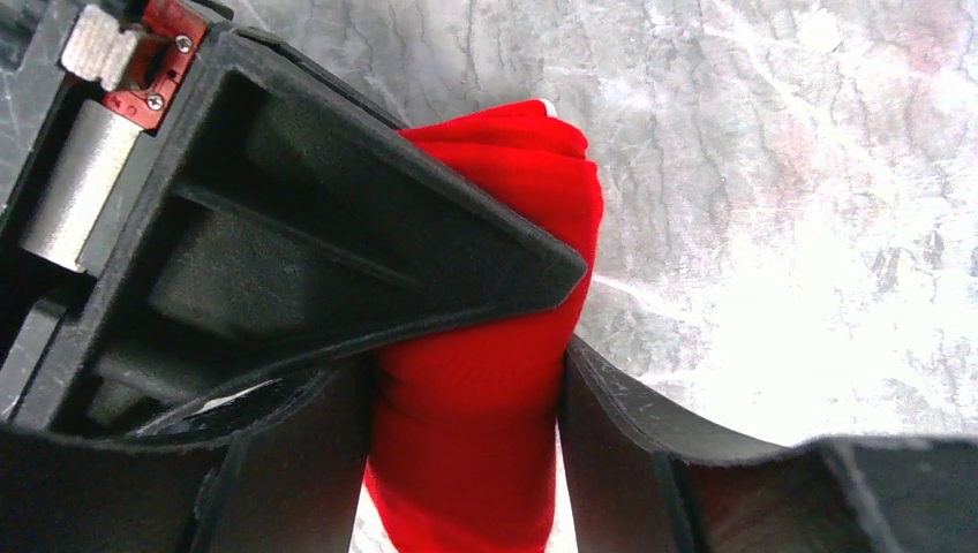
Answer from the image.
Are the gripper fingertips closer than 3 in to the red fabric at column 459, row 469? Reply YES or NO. YES.
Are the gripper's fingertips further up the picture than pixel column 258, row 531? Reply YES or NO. YES.
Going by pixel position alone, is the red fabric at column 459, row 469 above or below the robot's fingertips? Below.
